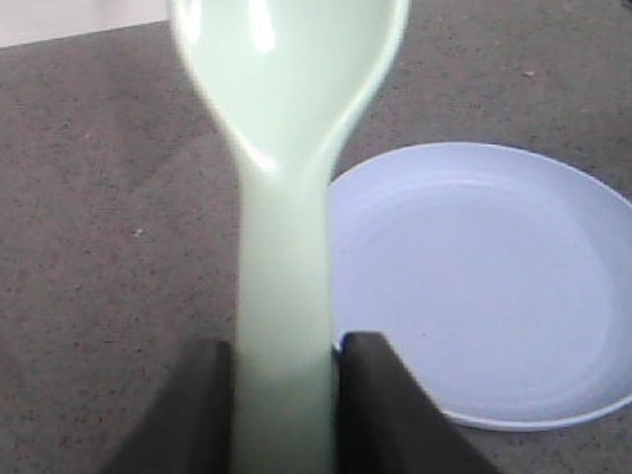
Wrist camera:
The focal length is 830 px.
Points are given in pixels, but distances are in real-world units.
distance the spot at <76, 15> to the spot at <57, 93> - 9.4 cm
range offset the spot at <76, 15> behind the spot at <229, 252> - 18.0 cm
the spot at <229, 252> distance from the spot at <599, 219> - 23.4 cm
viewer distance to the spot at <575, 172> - 54.6 cm
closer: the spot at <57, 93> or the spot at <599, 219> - the spot at <599, 219>
